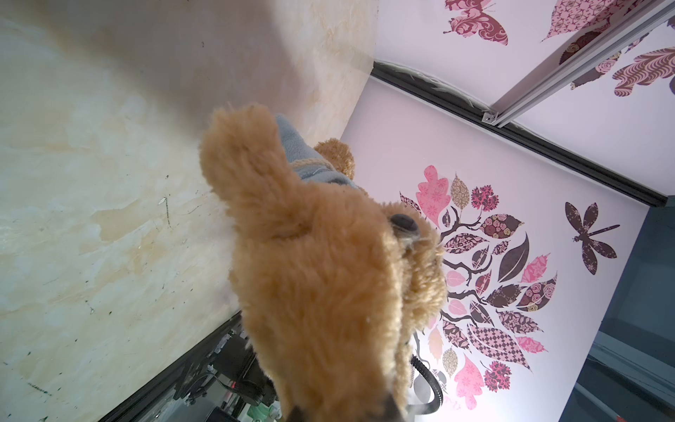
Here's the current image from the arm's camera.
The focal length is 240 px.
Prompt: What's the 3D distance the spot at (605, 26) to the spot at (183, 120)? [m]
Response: 0.664 m.

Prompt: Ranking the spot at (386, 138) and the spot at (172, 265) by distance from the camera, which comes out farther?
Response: The spot at (386, 138).

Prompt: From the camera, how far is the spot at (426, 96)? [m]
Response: 0.768 m.

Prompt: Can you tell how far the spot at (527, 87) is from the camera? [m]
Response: 0.602 m.

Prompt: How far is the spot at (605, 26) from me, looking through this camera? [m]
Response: 0.408 m.

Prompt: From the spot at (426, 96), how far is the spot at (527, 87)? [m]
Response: 0.263 m.

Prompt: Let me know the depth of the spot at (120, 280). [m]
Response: 0.193 m.

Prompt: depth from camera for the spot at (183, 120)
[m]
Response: 0.183 m.

